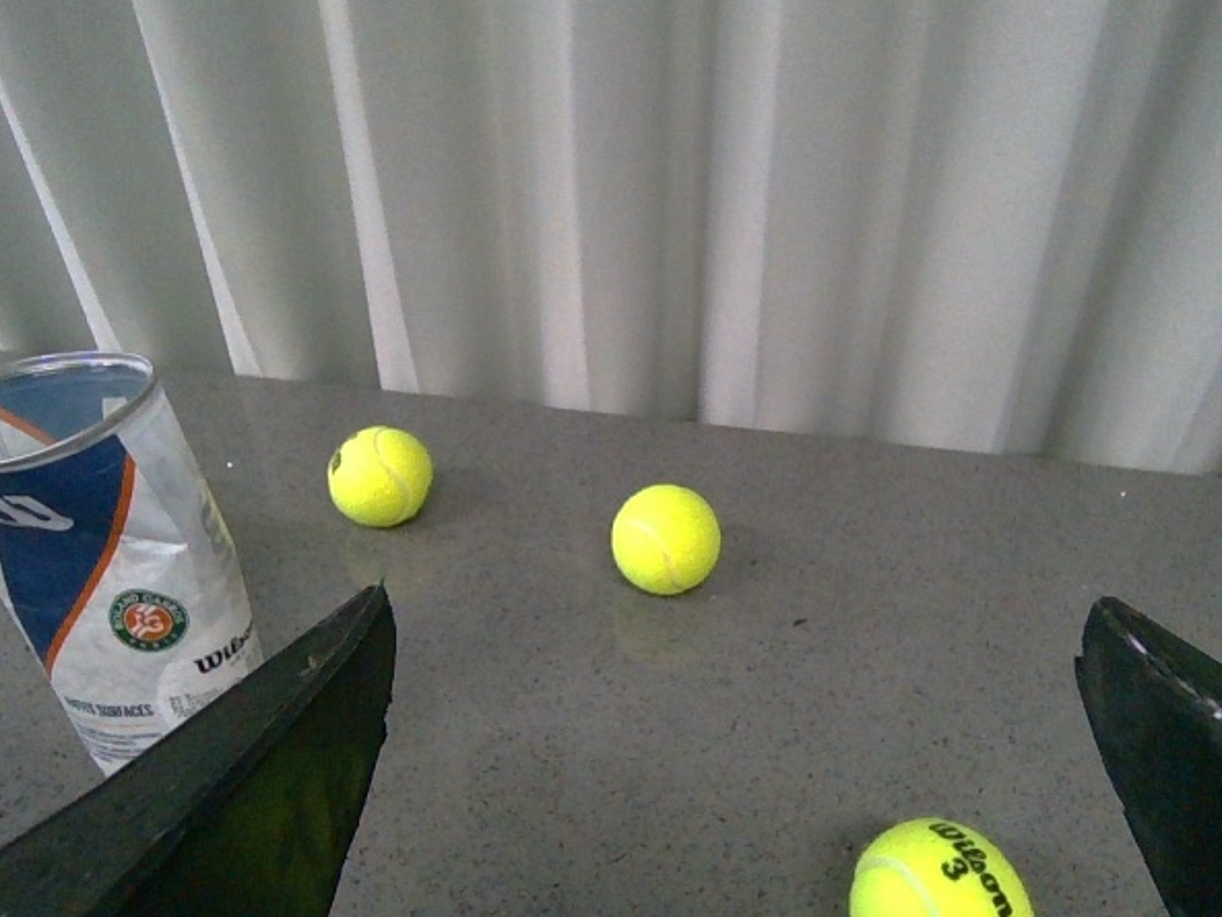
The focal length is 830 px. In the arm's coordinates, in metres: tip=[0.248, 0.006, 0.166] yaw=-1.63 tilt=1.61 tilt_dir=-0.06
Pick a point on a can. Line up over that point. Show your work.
Can: at (120, 548)
Where the gripper would land: below the image
Gap right in the image ≈ -0.201 m
Gap up in the image ≈ 0.159 m
Image right, in the arm's axes = (cos(yaw), sin(yaw)) = (cos(-1.63), sin(-1.63)) = (-0.059, -0.998)
Image up, in the arm's axes = (-sin(yaw), cos(yaw)) = (0.998, -0.059)
Move = gap right × image right + gap up × image up = -0.201 × (-0.059, -0.998) + 0.159 × (0.998, -0.059) = (0.171, 0.191) m
Goal = tip + move = (0.248, 0.006) + (0.171, 0.191) = (0.419, 0.197) m
Distance to move = √(0.171² + 0.191²) = 0.256 m
Lined up before the move (within 0.02 m)? 0.256 ≥ 0.02, so no
